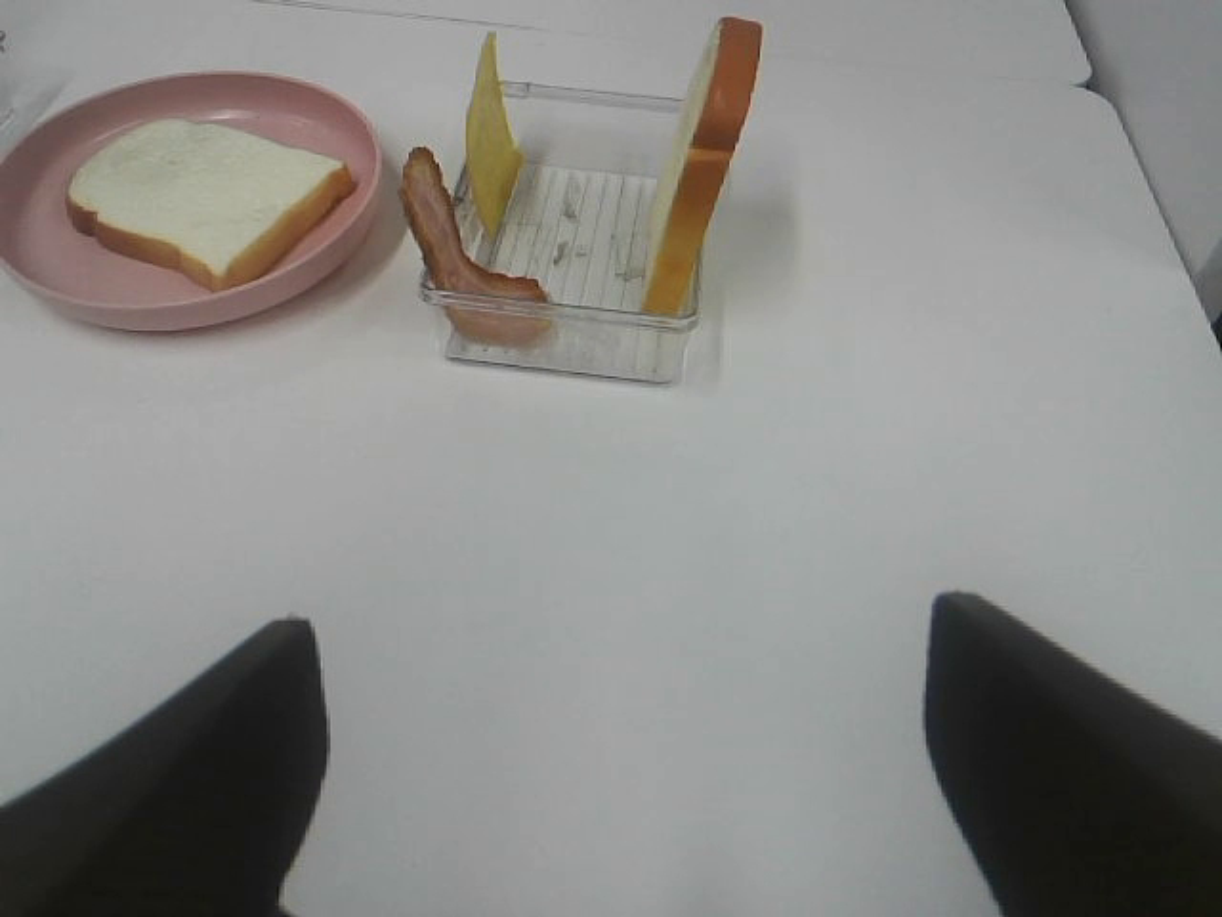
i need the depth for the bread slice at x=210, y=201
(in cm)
51 cm
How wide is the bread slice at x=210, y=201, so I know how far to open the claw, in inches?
5 in
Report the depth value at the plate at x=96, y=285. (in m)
0.50 m
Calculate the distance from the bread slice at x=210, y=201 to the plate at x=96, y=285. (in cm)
7 cm
